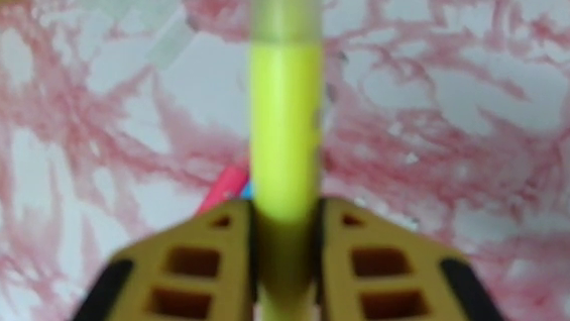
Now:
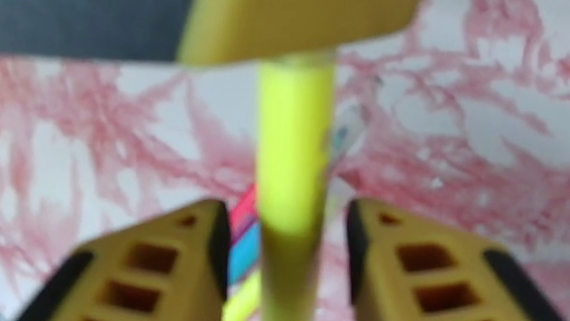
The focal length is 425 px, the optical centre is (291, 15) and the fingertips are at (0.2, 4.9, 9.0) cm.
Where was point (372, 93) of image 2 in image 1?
[337, 70]
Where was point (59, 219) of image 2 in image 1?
[42, 225]
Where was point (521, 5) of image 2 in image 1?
out of view
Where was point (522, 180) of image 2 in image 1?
[502, 149]
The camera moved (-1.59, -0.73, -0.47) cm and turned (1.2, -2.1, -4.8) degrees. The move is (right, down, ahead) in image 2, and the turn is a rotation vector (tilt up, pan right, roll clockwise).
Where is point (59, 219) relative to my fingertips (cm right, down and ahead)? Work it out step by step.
In image 1: (42, 225)
Lens distortion: too large to triangulate
Depth by eye ≈ 25.3 cm
Right of the camera ≈ -17.7 cm
Down from the camera ≈ 15.5 cm
Offset = (right, down, depth) - fingertips = (-17.7, 15.5, 25.3) - (0.2, 4.9, 9.0) = (-17.9, 10.6, 16.3) cm
Between the fingers? no
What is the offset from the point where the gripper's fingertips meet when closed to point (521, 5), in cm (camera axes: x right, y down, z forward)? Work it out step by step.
In image 1: out of view, so can't triangulate
Depth by eye ≈ 25.3 cm
Right of the camera ≈ 15.5 cm
Down from the camera ≈ -0.6 cm
Offset = (right, down, depth) - fingertips = (15.5, -0.6, 25.3) - (0.2, 4.9, 9.0) = (15.3, -5.5, 16.3) cm
Between the fingers? no
